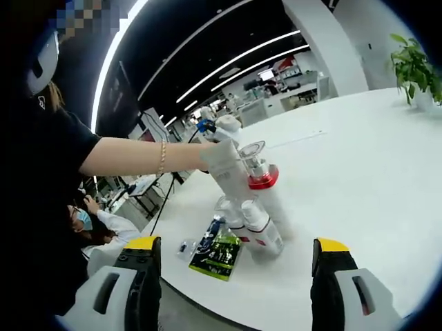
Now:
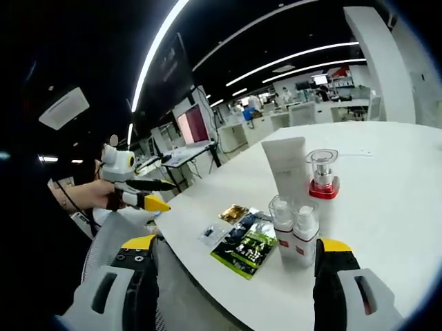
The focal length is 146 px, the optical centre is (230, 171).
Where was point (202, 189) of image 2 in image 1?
[172, 210]
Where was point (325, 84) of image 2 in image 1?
[272, 78]
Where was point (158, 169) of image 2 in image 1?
[128, 201]
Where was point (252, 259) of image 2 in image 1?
[225, 261]
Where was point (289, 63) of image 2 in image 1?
[235, 66]
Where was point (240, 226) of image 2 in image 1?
[208, 234]
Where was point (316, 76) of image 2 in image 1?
[262, 73]
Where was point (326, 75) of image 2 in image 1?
[272, 69]
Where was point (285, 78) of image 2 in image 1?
[233, 82]
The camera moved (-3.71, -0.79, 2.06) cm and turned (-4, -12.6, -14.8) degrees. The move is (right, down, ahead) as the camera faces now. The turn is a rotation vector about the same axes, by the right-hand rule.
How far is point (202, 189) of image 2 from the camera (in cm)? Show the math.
Same point in image 1: (172, 210)
Lens distortion: too large to triangulate
Depth ~ 60.8 cm
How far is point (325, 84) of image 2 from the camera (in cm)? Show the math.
Same point in image 1: (272, 78)
Lens distortion: too large to triangulate
Depth ~ 355.9 cm
